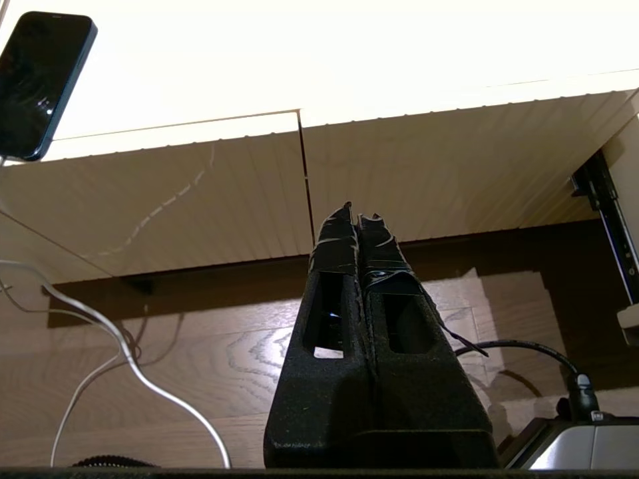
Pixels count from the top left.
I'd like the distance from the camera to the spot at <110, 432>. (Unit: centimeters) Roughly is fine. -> around 74 cm
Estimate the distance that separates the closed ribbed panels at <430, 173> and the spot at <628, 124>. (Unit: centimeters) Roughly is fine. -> around 20 cm
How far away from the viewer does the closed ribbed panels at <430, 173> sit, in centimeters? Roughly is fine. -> around 47 cm
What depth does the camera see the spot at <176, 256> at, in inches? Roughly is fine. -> around 24 in
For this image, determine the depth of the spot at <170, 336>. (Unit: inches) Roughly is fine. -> around 31 in
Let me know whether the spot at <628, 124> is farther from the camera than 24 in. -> no
